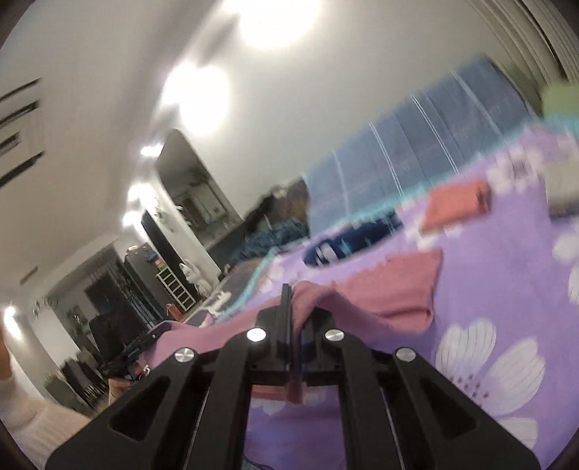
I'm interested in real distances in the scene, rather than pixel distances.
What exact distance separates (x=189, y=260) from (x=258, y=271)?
2.816 m

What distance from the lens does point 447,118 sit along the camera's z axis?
860 millimetres

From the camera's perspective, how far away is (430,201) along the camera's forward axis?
2.016 feet

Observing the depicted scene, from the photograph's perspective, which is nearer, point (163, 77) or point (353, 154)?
point (353, 154)

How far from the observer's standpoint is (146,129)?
2.169 metres

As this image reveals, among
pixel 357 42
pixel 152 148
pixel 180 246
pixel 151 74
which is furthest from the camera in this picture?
pixel 180 246

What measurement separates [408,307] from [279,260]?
2.741 feet

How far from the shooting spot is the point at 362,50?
42.10 inches

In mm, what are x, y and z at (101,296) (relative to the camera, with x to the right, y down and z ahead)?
(-4465, 1487, 3990)

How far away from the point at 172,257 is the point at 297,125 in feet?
11.956

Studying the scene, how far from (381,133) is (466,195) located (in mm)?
795

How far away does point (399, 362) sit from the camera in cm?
6.4

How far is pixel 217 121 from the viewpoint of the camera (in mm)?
1917

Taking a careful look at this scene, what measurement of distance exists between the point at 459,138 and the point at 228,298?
143.7 cm

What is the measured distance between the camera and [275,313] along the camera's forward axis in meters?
0.096

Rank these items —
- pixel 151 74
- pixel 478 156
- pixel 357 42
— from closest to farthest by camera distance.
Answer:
pixel 478 156
pixel 357 42
pixel 151 74

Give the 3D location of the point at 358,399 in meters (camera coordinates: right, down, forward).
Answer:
(0.019, 0.046, 0.050)

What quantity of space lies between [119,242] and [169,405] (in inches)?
225.32

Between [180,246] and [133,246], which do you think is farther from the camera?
[133,246]

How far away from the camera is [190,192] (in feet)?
13.697

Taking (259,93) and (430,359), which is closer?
(430,359)

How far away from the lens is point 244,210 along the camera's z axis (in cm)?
228.0

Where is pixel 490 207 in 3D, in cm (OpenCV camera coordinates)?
(47.2, -6.1, 38.7)
